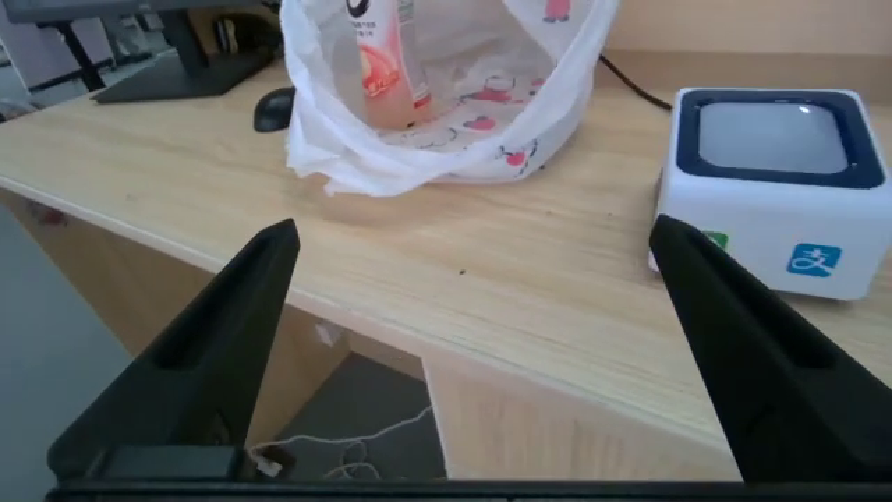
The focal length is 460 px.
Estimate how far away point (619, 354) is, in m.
0.233
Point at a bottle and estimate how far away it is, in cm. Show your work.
Position in the image: (395, 78)
Endpoints: (362, 67), (415, 57)
Size in pixels = sqrt((415 - 362)^2 + (67 - 57)^2) = 54 px
Physical size ≈ 5.3 cm
Depth = focal length * physical size / size in pixels = 460 * 5.3 / 54 = 45.1 cm
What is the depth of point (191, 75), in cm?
72.8
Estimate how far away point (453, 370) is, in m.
0.258
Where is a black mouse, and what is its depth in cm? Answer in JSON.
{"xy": [273, 106], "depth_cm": 52.9}
